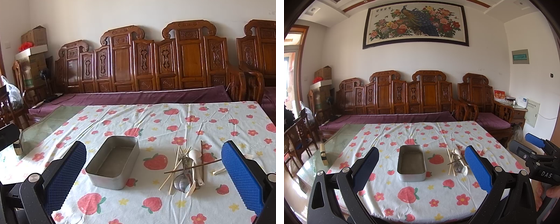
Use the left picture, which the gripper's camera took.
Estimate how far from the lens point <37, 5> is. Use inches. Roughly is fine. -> Maybe 71 in.
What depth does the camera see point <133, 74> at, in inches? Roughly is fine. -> Roughly 64 in from the viewpoint.
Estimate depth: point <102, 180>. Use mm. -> Roughly 429 mm from the viewpoint.
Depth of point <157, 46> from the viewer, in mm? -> Depth: 1488 mm.
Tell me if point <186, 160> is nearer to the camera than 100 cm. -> yes
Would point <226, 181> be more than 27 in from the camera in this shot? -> no
